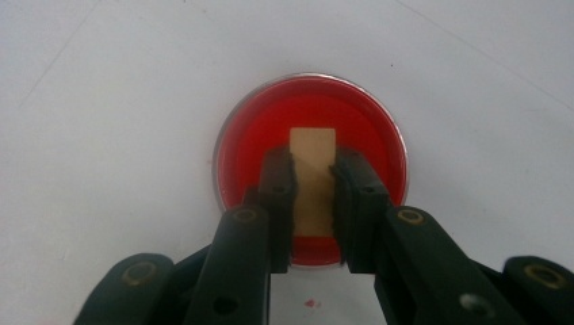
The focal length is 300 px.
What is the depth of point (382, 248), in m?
0.072
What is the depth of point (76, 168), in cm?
12.7
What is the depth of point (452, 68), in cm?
14.0
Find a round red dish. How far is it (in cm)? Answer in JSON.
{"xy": [307, 99], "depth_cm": 12.1}
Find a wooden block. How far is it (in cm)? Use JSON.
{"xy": [312, 141], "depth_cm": 9.1}
